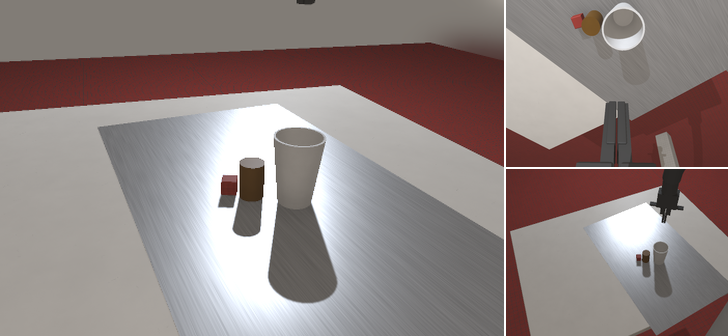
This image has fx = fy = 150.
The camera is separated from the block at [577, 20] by 30.0 centimetres.
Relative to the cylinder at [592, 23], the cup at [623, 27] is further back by 4.4 centimetres.
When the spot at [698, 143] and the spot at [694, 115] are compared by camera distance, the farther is the spot at [698, 143].
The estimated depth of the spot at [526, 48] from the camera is 36.9 centimetres.
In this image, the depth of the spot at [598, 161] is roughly 231.6 centimetres.
